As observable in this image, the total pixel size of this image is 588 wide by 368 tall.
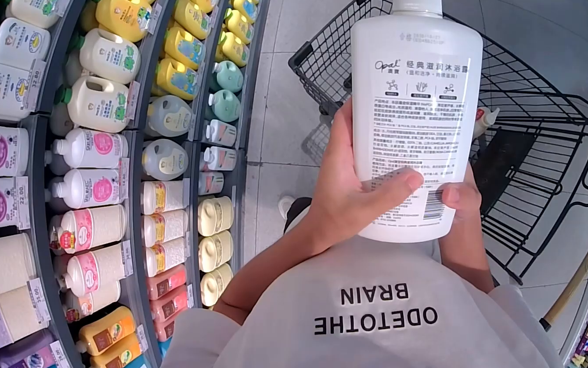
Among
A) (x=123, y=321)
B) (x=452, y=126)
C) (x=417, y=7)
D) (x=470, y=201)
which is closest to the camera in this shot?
(x=417, y=7)

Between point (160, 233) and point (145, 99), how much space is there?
43.5 centimetres

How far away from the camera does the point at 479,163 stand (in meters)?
0.636

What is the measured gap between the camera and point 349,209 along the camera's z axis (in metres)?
0.201

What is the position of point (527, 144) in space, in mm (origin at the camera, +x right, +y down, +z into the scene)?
(598, -107, 497)

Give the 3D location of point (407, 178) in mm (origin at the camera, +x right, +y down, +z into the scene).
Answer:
(81, -4, 183)

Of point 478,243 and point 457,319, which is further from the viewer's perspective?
point 478,243

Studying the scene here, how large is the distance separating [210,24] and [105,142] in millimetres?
650

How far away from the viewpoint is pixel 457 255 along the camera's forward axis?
270mm

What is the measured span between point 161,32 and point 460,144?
83.0 cm

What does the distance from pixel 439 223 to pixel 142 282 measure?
79.3 centimetres

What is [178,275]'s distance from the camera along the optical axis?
0.941 meters

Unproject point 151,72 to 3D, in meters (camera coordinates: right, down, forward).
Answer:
(-0.420, -0.313, 0.651)

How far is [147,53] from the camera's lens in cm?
63.1

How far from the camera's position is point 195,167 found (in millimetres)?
968

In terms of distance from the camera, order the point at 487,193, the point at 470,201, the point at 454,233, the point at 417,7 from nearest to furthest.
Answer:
the point at 417,7
the point at 470,201
the point at 454,233
the point at 487,193

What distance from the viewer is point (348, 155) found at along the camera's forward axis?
0.208m

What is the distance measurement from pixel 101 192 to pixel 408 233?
684 millimetres

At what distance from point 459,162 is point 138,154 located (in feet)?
2.419

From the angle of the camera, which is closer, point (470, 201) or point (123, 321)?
point (470, 201)

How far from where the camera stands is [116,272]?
60.3 cm

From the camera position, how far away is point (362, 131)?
0.630 feet

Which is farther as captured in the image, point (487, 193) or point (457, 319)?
point (487, 193)
